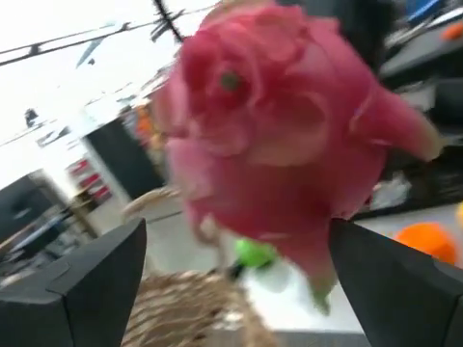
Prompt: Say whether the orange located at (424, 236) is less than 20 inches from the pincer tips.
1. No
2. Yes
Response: 2.

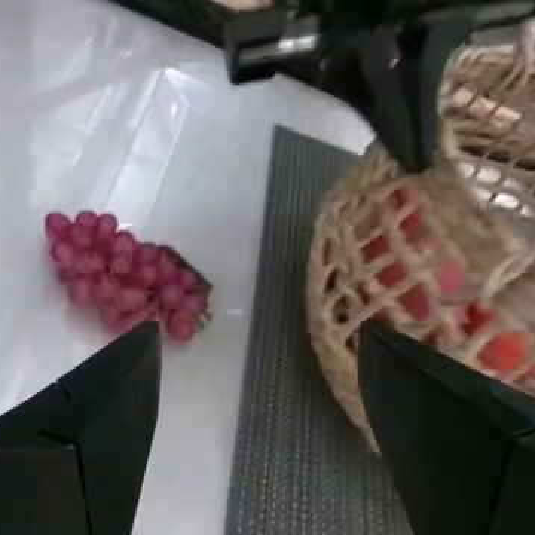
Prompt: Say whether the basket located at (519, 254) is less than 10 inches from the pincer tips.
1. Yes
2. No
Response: 1.

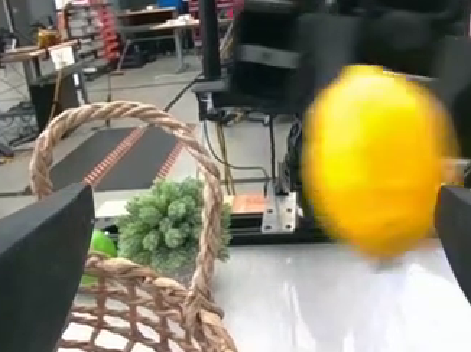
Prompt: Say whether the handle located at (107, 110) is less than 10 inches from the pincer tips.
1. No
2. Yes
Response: 2.

